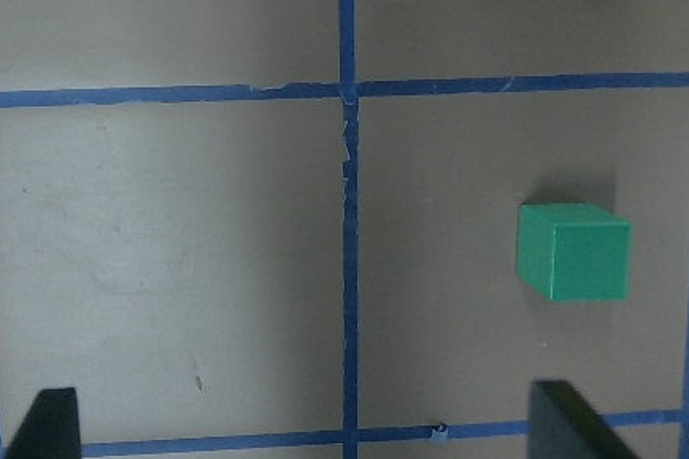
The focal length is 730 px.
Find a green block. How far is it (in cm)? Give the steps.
Position in the image: (573, 245)
Opposite edges: (573, 204), (573, 299)
Size in the image = 299 − 204 = 95 px
Real size ≈ 6.1 cm
Distance = focal length × real size / size in the image = 730 × 6.1 / 95 = 46.9 cm
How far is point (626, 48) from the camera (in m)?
0.477
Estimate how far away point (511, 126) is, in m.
0.481
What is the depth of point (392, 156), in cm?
48.0
